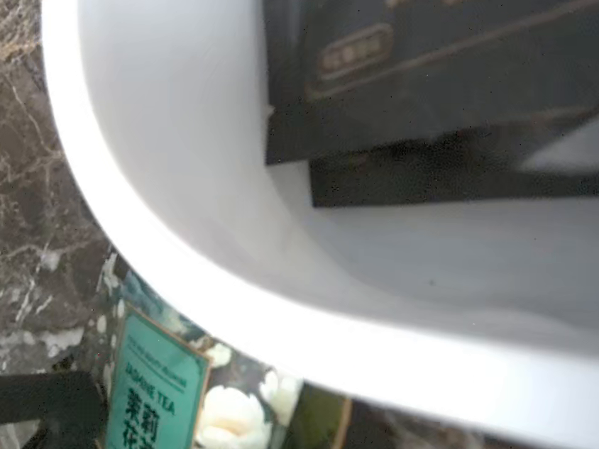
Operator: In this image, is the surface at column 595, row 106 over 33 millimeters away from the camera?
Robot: Yep
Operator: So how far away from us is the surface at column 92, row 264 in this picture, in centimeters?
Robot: 13.3 centimeters
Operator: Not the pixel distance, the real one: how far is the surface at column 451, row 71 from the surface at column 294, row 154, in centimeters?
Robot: 3.1 centimeters
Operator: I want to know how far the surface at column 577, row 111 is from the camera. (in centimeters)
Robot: 7.4 centimeters
